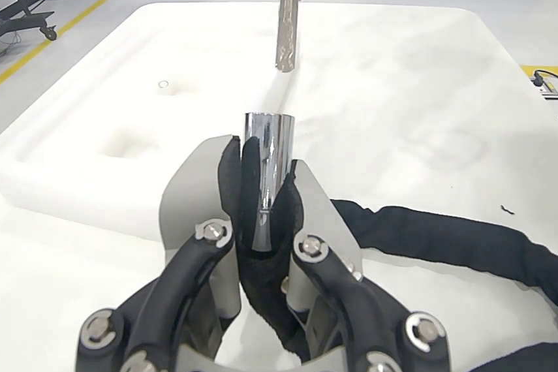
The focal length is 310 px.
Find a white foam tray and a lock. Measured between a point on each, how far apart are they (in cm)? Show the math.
White foam tray: at (61, 184), depth ≈ 22.3 cm
Lock: at (270, 144), depth ≈ 11.5 cm
Difference in the image plane ≈ 15.1 cm
Depth difference = 22.3 − 11.5 = 10.8 cm
Total distance = √(difference in the image plane² + depth difference²) = √(15.1² + 10.8²) = 18.6 cm
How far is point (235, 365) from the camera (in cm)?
17.4
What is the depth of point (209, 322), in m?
0.083
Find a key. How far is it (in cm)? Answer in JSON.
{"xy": [286, 26], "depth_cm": 11.7}
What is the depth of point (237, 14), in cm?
52.7
